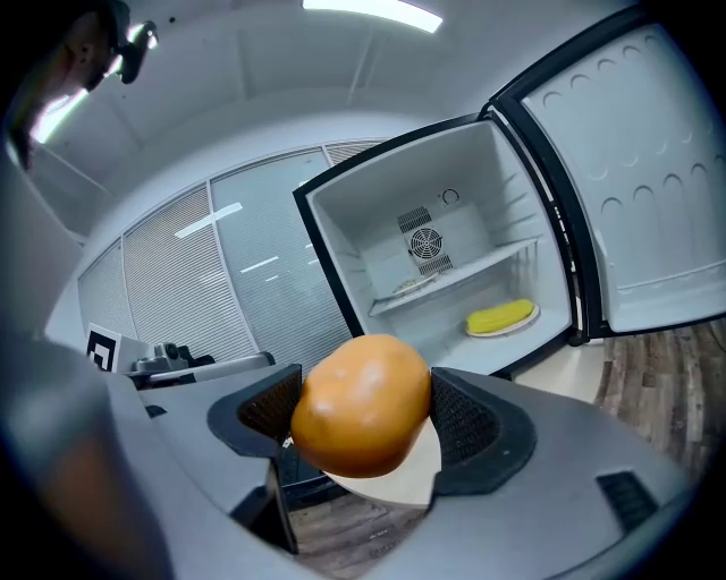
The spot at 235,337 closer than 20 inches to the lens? no
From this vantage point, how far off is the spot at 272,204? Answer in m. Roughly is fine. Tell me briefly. The distance between the lens and the spot at 272,204 is 1.19 meters.
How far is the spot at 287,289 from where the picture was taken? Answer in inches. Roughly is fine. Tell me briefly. In this image, the depth of the spot at 287,289 is roughly 46 inches.
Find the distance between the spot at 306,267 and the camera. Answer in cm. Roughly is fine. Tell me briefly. The spot at 306,267 is at a depth of 121 centimeters.
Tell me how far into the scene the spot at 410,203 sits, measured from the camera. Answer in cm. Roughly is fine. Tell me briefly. Looking through the camera, the spot at 410,203 is about 42 centimeters away.
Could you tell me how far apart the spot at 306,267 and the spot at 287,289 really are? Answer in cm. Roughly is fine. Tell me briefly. As the crow flies, the spot at 306,267 to the spot at 287,289 is 21 centimeters.
